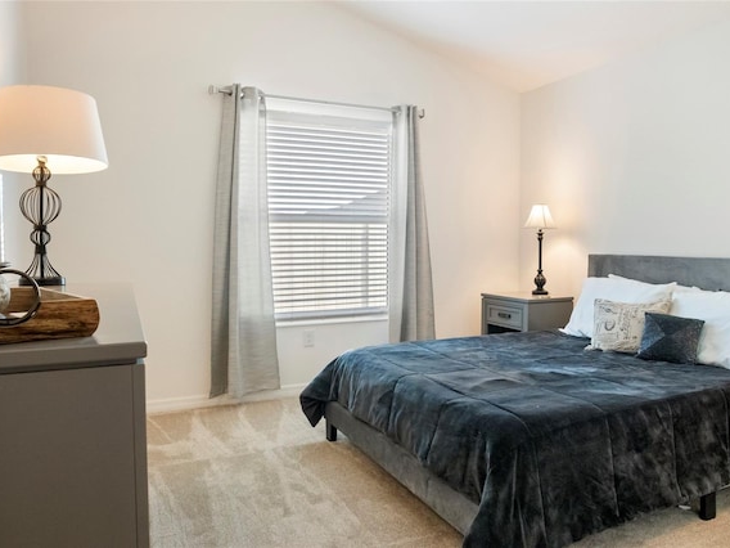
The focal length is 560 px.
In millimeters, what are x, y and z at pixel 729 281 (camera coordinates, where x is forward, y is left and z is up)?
(3196, -2126, -41)

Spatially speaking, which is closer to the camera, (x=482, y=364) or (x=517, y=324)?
(x=482, y=364)

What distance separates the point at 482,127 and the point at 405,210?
1106mm

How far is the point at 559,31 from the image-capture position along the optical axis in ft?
12.2

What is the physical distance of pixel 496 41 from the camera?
407 centimetres

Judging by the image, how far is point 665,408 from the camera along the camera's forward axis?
2.19 meters

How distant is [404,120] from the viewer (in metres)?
4.35

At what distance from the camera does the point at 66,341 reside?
90 cm

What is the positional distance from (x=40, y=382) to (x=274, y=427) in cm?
279

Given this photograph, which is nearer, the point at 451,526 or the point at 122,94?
the point at 451,526

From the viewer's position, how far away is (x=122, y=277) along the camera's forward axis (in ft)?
12.1

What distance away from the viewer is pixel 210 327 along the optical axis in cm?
392

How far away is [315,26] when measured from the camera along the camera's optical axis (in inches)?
162

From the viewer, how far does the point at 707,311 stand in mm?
2927

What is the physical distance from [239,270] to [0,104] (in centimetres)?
206

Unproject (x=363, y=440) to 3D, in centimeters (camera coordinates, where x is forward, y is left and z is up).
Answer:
(281, 1, -84)

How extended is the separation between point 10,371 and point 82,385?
0.10 m

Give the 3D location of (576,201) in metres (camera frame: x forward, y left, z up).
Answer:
(4.34, -1.67, 0.57)

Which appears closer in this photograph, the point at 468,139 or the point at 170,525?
the point at 170,525

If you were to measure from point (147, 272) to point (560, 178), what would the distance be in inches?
127

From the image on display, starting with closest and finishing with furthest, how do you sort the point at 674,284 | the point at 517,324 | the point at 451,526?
the point at 451,526 → the point at 674,284 → the point at 517,324

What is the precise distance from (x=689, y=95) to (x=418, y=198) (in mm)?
1937

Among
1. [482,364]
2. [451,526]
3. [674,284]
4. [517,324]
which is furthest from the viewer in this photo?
[517,324]
